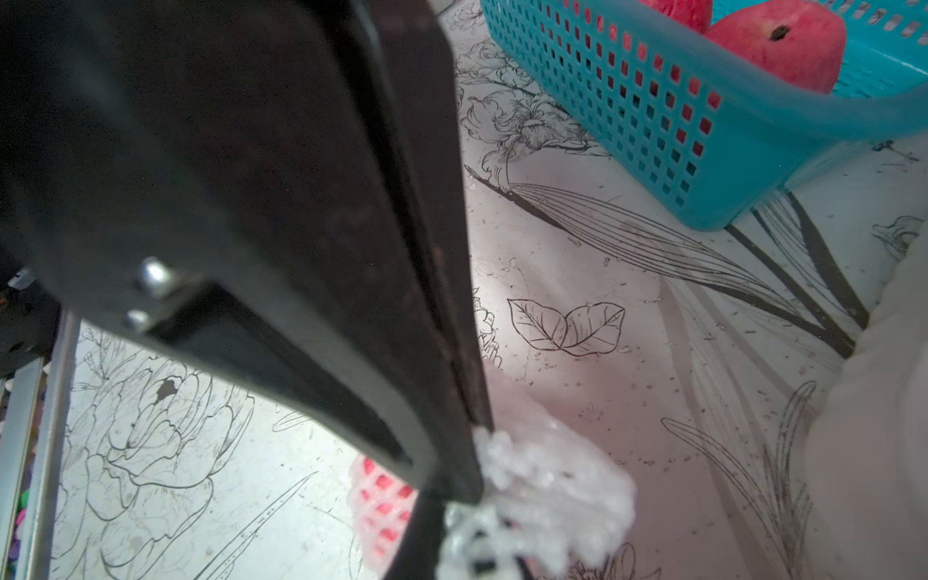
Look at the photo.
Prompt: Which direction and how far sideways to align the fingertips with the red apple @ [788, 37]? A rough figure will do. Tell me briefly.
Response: Estimate: 6 inches right.

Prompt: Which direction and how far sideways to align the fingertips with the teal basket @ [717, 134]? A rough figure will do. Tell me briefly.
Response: Estimate: 4 inches right.

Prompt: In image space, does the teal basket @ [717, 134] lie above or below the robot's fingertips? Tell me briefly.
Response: In the image, the teal basket @ [717, 134] is above the robot's fingertips.

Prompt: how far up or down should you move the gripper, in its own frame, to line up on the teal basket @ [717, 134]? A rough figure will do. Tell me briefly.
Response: Go 3 inches up.

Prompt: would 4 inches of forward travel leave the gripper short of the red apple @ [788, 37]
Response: yes

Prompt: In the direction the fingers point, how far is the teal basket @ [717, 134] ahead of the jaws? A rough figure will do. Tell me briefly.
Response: The teal basket @ [717, 134] is 4 inches ahead.

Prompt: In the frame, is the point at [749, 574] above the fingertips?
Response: No.

